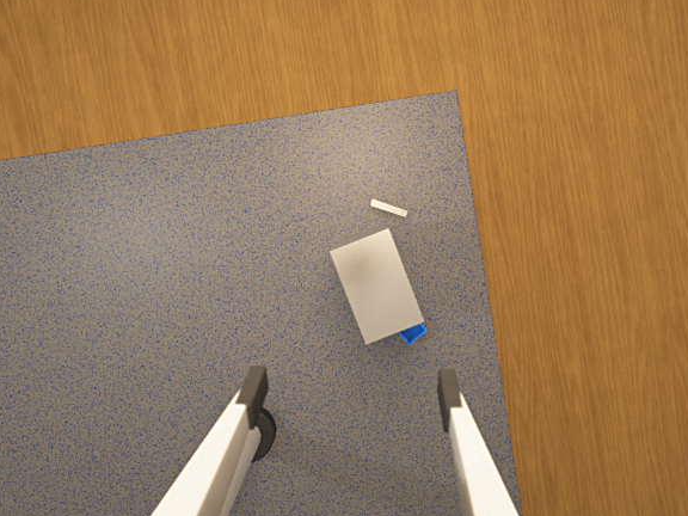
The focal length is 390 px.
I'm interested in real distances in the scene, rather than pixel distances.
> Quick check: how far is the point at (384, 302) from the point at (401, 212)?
23.9 cm
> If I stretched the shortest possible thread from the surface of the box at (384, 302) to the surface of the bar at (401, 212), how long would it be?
2.5 cm
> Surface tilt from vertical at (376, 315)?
90°
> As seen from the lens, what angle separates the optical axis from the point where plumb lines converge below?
6°
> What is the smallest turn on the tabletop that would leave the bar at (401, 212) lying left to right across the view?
18°
